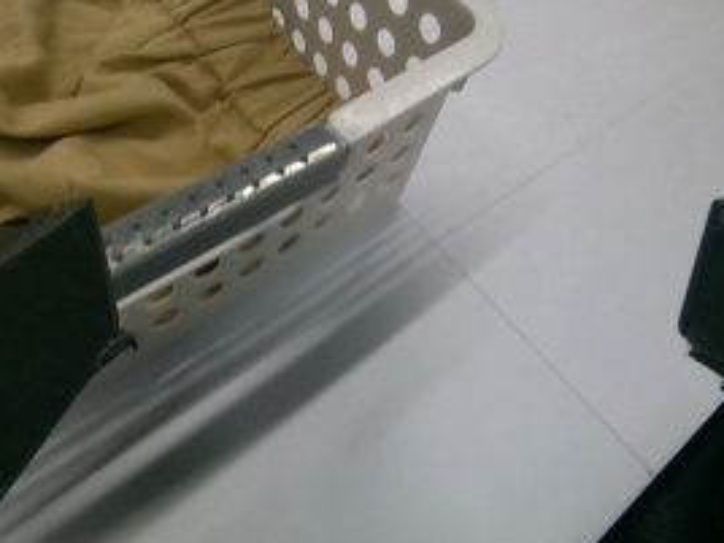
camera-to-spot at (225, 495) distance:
17 cm.
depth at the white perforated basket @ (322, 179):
14 cm.
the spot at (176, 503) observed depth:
17 cm.
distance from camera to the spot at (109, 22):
23 cm.
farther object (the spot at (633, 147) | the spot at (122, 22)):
The spot at (633, 147).
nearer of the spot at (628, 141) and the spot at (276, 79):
The spot at (276, 79).
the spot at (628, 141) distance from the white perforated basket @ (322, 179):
19 cm.
